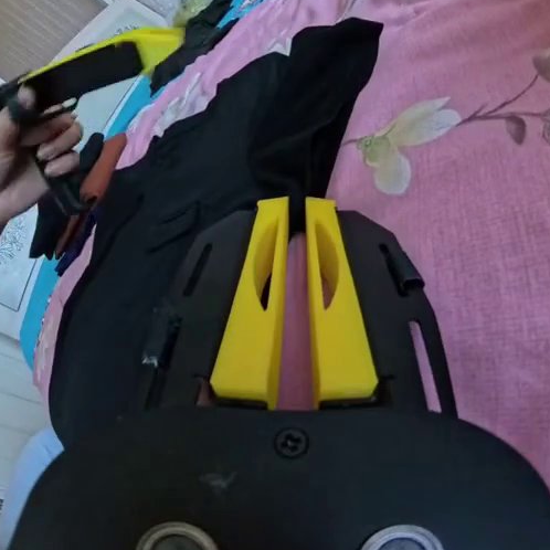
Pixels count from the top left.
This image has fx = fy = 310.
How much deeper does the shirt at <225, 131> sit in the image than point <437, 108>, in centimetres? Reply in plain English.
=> The range offset of the shirt at <225, 131> beyond point <437, 108> is 18.5 cm.
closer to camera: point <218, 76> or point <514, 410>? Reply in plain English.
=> When point <218, 76> and point <514, 410> are compared by distance to the camera, the closer is point <514, 410>.
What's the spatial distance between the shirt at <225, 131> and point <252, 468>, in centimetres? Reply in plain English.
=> The Euclidean distance from the shirt at <225, 131> to point <252, 468> measures 32.5 cm.
